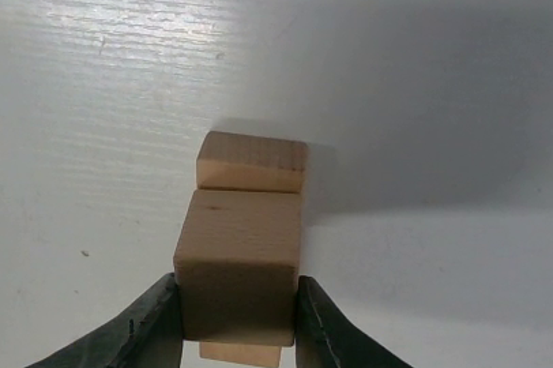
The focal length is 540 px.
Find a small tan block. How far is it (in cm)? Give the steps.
Location: (234, 162)
Endpoints: (198, 159), (305, 164)
Size in the image = √((305 − 198)² + (164 − 159)²) = 107 px
Real size ≈ 2.9 cm
Distance = focal length × real size ÷ size in the image = 540 × 2.9 ÷ 107 = 14.6 cm
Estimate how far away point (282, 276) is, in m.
0.126
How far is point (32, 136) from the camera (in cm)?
16.4
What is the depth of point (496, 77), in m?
0.134
